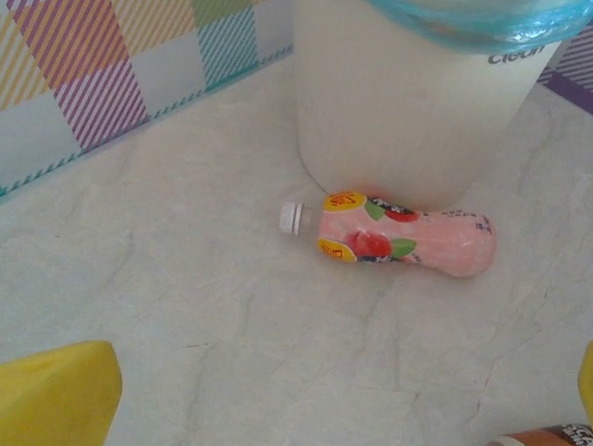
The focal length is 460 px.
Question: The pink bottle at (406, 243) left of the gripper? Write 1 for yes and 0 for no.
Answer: 0

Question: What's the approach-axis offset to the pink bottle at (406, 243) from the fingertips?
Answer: Close to 30.0 centimetres.

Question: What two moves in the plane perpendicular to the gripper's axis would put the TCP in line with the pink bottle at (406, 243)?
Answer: It's 5.6 centimetres to the right and 16.1 centimetres down.

